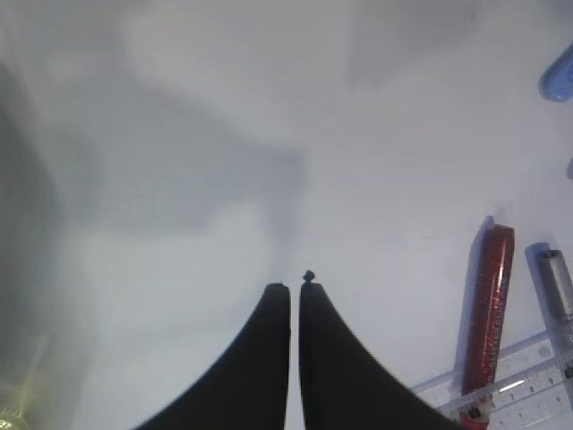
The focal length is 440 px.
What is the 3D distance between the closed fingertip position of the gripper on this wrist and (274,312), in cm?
2.3

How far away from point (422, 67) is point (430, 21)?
2.1 centimetres

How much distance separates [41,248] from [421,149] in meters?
0.197

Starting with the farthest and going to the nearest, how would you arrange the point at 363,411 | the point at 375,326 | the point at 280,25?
the point at 375,326 > the point at 280,25 > the point at 363,411

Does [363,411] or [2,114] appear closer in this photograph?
[363,411]

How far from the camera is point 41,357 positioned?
0.234 metres

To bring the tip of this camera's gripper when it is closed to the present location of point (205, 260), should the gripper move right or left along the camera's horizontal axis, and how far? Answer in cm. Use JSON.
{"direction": "left", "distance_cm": 4.4}

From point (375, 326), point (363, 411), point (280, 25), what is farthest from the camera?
point (375, 326)

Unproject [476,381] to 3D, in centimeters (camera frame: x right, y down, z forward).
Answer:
(9.5, 9.1, 22.3)

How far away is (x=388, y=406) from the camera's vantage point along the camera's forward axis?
6.6 centimetres

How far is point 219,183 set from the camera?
220 mm

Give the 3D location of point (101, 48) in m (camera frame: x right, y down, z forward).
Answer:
(-0.088, -0.072, 0.211)

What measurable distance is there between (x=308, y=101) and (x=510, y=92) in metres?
0.096

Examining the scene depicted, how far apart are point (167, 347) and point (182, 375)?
17mm

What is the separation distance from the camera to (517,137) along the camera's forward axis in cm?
21.5

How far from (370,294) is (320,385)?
158mm

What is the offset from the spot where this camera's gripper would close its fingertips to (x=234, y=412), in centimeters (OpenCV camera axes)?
(-1.0, -0.1, -5.6)

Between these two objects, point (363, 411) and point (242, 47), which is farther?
point (242, 47)

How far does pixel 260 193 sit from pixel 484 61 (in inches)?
4.89

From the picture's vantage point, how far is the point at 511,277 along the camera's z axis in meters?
0.225

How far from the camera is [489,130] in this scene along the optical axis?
21.4cm

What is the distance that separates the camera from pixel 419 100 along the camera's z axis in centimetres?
21.3

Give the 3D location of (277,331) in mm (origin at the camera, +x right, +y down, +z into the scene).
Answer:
(-2, 27, 91)

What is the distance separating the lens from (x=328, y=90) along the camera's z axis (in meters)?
0.213

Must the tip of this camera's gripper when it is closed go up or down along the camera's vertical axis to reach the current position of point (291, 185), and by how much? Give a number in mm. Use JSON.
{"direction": "up", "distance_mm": 39}

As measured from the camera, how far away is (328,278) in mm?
226
